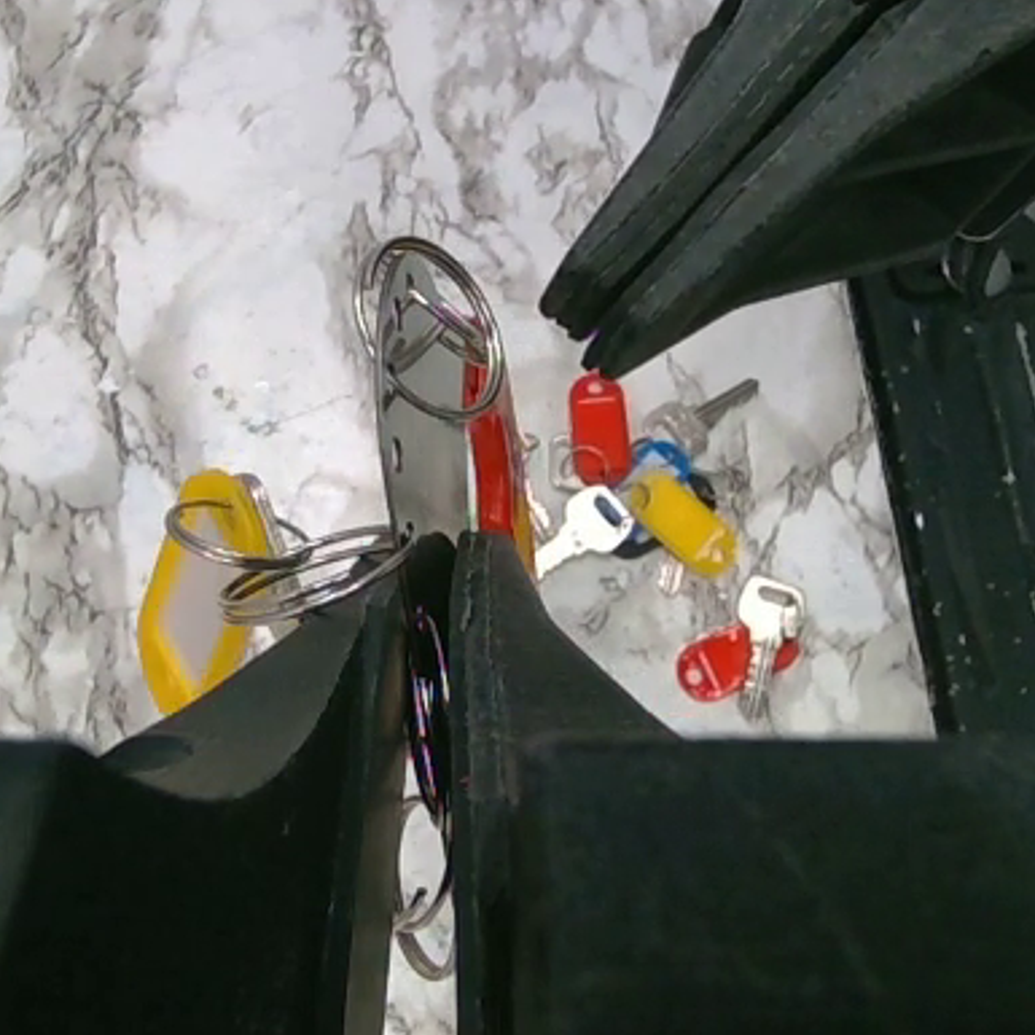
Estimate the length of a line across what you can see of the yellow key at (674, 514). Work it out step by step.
Real size: about 4.8 cm
Endpoints: (639, 479), (727, 567)
Size in pixels = sqrt((727 - 639)^2 + (567 - 479)^2) = 124 px
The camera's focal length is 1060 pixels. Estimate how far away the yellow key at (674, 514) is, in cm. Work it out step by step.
Distance from the camera = focal length * real size / size in pixels = 1060 * 4.8 / 124 = 41.0 cm
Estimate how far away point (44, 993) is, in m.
0.029
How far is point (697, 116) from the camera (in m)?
0.128
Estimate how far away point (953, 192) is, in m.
0.168
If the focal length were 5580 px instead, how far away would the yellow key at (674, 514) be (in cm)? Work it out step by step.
Distance from the camera = focal length * real size / size in pixels = 5580 * 4.8 / 124 = 216.0 cm
